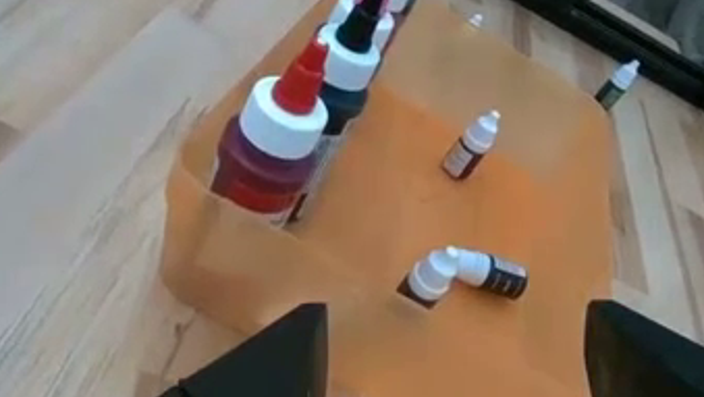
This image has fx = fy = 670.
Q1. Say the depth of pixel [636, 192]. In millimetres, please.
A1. About 521 millimetres.

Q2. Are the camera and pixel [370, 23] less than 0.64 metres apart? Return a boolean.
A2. True

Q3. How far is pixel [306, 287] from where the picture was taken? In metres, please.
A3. About 0.246 metres.

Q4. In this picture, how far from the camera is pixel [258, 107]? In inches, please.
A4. About 8.8 inches.

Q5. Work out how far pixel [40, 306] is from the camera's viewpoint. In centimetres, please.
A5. About 25.1 centimetres.

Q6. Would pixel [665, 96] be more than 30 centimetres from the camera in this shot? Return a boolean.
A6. True

